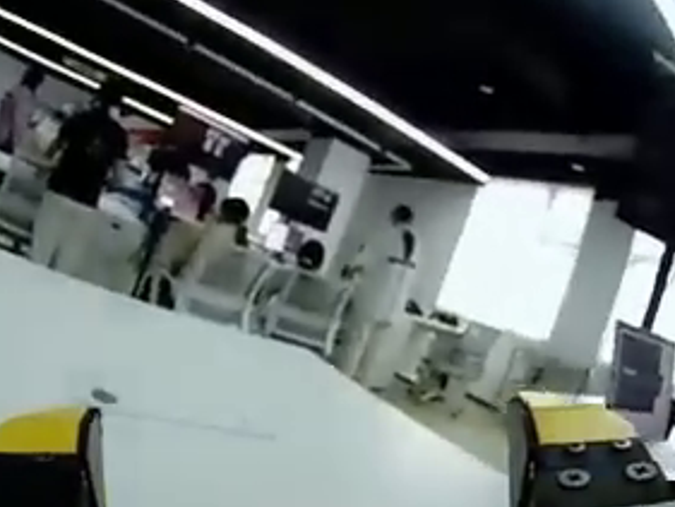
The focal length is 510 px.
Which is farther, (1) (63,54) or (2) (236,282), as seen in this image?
(1) (63,54)

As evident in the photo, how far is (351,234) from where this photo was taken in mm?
5508

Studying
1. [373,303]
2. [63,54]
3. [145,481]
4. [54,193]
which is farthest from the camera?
[63,54]

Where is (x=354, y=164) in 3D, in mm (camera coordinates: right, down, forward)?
(182, -944, 5382)

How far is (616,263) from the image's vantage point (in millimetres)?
4726

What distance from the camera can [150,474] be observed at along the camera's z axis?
0.464 m

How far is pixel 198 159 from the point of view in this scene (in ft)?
11.778

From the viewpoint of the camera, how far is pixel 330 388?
1.130m

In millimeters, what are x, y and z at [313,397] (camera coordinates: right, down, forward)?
(-45, 290, 995)

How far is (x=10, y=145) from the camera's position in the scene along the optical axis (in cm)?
408.8

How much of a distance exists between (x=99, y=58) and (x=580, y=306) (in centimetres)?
573.2

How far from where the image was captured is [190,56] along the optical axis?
4.900 m

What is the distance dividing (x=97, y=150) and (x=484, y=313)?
4.471 metres

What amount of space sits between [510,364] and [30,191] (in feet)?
15.031

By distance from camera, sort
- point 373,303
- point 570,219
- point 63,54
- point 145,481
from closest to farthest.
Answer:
1. point 145,481
2. point 373,303
3. point 63,54
4. point 570,219

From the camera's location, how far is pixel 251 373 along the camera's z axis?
0.989 m

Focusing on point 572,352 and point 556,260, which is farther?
point 556,260

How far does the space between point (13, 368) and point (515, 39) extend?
3.251m

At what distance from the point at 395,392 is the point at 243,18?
12.030 ft

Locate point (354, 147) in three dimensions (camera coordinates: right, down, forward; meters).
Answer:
(0.184, -1.126, 5.377)

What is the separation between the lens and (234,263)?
2890 mm

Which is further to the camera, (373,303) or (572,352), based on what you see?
(572,352)

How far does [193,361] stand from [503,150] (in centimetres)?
468.1
